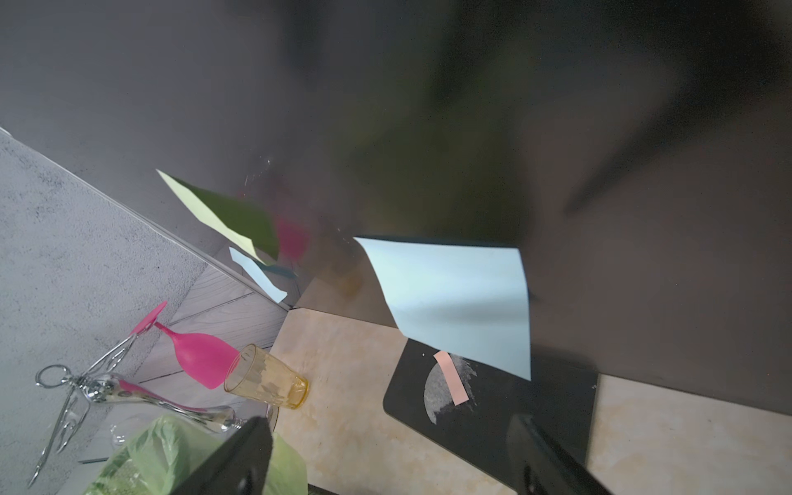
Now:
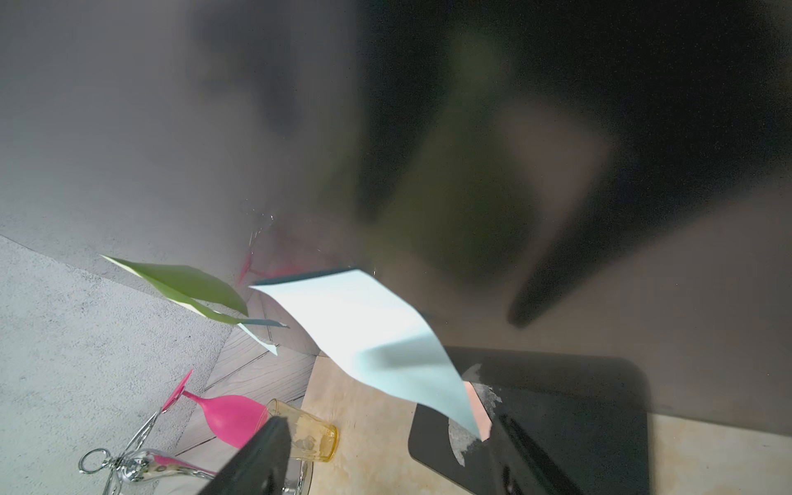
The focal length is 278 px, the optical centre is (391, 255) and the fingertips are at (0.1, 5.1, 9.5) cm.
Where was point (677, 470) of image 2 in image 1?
[607, 439]
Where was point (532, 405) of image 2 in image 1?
[504, 381]
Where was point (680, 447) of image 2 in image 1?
[612, 423]
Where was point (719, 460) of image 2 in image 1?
[639, 436]
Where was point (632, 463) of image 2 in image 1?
[576, 430]
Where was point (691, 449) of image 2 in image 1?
[620, 426]
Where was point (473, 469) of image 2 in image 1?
[444, 426]
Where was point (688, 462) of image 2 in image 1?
[616, 435]
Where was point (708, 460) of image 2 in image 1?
[631, 435]
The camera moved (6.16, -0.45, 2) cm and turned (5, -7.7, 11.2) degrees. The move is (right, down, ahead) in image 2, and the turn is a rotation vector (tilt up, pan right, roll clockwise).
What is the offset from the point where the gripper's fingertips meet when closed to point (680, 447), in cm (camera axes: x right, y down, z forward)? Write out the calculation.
Match in image 1: (612, 423)
Lens distortion: small, but non-square pixels can throw off triangulation
Depth by eye ≈ 19.3 cm
Right of the camera ≈ 20.2 cm
Down from the camera ≈ 12.4 cm
Offset = (right, down, depth) - fingertips = (20.2, 12.4, 19.3) - (0.1, 5.1, 9.5) = (20.1, 7.3, 9.8) cm
Between the fingers? no
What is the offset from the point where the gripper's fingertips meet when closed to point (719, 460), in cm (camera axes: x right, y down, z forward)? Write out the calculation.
Match in image 1: (639, 436)
Lens distortion: small, but non-square pixels can throw off triangulation
Depth by eye ≈ 17.8 cm
Right of the camera ≈ 21.1 cm
Down from the camera ≈ 12.3 cm
Offset = (right, down, depth) - fingertips = (21.1, 12.3, 17.8) - (0.1, 5.1, 9.5) = (21.0, 7.2, 8.3) cm
Between the fingers? no
